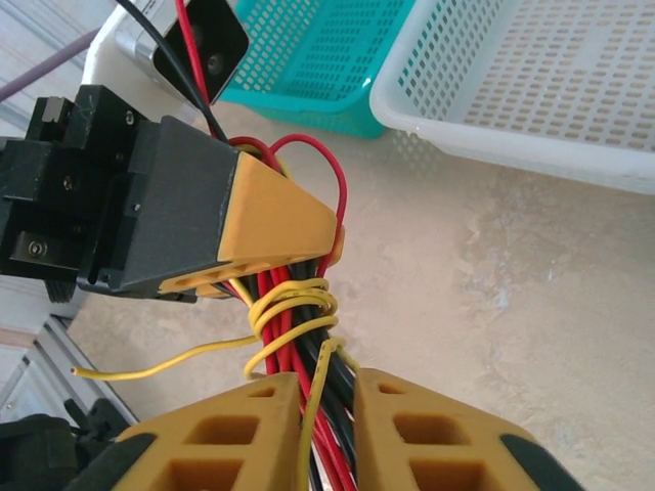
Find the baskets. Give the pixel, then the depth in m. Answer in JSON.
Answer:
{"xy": [573, 72], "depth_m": 0.377}

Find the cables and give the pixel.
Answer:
(297, 307)

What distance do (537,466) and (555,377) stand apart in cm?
29.5

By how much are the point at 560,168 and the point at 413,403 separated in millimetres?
320

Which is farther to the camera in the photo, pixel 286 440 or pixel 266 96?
pixel 266 96

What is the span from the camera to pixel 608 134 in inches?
13.48

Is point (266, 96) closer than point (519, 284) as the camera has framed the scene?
No

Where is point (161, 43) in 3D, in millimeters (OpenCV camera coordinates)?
(-60, -73, 147)

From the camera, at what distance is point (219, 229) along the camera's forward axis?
0.123m

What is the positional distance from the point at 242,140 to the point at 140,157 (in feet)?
0.124

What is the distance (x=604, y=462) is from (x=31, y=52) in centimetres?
74.7

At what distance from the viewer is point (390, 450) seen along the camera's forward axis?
0.198ft

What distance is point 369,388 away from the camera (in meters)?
0.081

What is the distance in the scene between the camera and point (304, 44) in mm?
581

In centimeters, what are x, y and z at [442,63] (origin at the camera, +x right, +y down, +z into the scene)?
(11.5, -17.6, 39.3)

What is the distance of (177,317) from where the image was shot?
51.4 centimetres

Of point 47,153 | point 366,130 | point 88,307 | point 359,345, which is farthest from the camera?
point 88,307

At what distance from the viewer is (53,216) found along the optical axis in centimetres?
13.0

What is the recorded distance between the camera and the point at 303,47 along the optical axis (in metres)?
0.580
